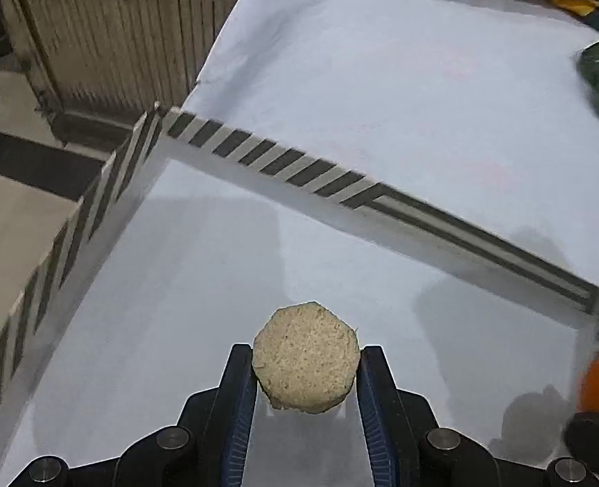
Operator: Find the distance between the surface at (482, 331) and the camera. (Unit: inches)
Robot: 6.9 in
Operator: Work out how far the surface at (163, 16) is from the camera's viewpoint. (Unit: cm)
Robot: 67.7 cm
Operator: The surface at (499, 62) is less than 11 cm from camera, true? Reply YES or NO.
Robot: NO
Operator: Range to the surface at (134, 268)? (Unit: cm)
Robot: 17.1 cm
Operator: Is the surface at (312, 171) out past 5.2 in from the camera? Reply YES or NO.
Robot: YES
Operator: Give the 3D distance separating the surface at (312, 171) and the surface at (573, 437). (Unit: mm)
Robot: 132 mm
